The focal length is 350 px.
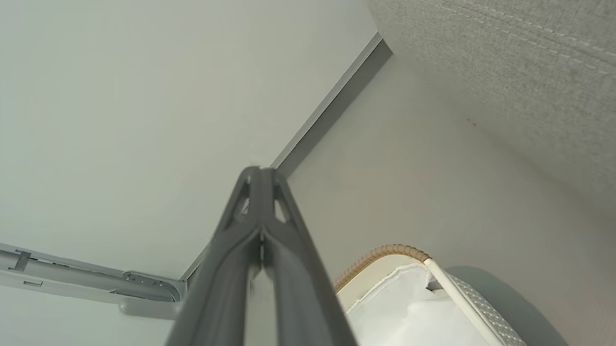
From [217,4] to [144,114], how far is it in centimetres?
25.8

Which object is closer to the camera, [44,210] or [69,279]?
[44,210]

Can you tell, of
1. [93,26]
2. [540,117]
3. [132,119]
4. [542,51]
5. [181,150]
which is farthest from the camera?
[181,150]

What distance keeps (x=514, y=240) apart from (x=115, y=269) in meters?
0.883

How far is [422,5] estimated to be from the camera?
0.914 feet

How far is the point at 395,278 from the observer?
46.7 cm

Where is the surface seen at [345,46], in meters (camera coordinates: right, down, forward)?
(0.074, -0.253, 0.696)

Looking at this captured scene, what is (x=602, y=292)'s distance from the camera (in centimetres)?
40.7

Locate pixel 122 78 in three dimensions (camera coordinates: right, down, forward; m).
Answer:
(-0.341, -0.174, 0.590)

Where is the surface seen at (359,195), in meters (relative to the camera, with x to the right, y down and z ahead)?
(0.097, 0.043, 0.702)

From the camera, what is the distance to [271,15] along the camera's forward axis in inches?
24.06

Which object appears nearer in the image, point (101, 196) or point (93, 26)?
point (93, 26)

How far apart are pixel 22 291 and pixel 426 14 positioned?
870 millimetres

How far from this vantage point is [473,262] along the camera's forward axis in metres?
0.513

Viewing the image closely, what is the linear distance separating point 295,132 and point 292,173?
5.79 inches

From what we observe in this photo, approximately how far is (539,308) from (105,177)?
75.9 cm

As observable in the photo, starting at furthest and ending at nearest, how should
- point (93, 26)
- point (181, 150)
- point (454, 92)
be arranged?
1. point (181, 150)
2. point (93, 26)
3. point (454, 92)

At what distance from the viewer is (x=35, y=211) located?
0.696 meters

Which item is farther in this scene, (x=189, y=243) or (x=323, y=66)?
(x=189, y=243)

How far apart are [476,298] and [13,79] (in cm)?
76.0

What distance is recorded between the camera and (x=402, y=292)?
1.573 feet

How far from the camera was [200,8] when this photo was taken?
56.3 centimetres

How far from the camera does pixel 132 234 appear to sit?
82.4 cm
